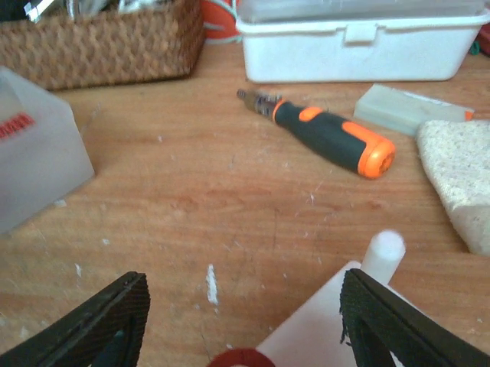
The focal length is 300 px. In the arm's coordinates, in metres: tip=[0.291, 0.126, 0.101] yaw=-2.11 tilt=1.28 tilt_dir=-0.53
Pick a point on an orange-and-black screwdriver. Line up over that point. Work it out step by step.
Orange-and-black screwdriver: at (341, 141)
Going straight down, the gripper lands at: (255, 356)
Gap right in the picture ≈ 0.073 m
Gap up in the picture ≈ 0.149 m
Picture right, in the arm's axes = (cos(yaw), sin(yaw)) = (cos(-2.11), sin(-2.11)) = (-0.513, -0.858)
Picture up, in the arm's axes = (-sin(yaw), cos(yaw)) = (0.858, -0.513)
Move = gap right × picture right + gap up × picture up = 0.073 × (-0.513, -0.858) + 0.149 × (0.858, -0.513) = (0.090, -0.139) m
Goal = tip + move = (0.291, 0.126) + (0.090, -0.139) = (0.381, -0.013) m
Length of the move = √(0.090² + (-0.139)²) = 0.166 m
Lined up before the move (within 0.02 m)? 0.166 ≥ 0.02, so no
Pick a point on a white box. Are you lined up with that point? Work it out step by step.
White box: at (402, 49)
Going straight down, the gripper lands at: (255, 356)
Gap right in the picture ≈ 0.169 m
Gap up in the picture ≈ 0.291 m
Picture right, in the arm's axes = (cos(yaw), sin(yaw)) = (cos(-2.11), sin(-2.11)) = (-0.513, -0.858)
Picture up, in the arm's axes = (-sin(yaw), cos(yaw)) = (0.858, -0.513)
Move = gap right × picture right + gap up × picture up = 0.169 × (-0.513, -0.858) + 0.291 × (0.858, -0.513) = (0.163, -0.294) m
Goal = tip + move = (0.291, 0.126) + (0.163, -0.294) = (0.454, -0.168) m
Length of the move = √(0.163² + (-0.294)²) = 0.336 m
Lined up (within 0.02 m)? 0.336 ≥ 0.02, so no
